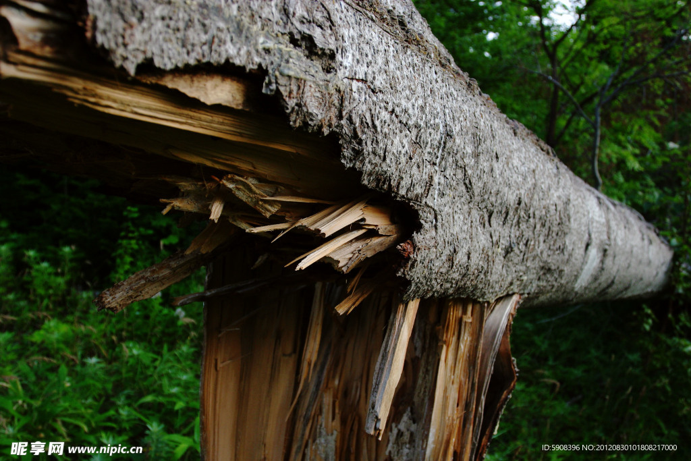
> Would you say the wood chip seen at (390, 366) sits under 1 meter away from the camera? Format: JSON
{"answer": true}
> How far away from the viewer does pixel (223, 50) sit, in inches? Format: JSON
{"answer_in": 16.4}
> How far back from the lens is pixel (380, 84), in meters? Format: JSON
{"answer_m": 0.528}
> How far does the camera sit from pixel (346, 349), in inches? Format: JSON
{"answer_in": 31.3}
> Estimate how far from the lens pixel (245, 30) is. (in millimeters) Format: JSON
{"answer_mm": 428}
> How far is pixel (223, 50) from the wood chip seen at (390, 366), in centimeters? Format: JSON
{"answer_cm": 41.5}
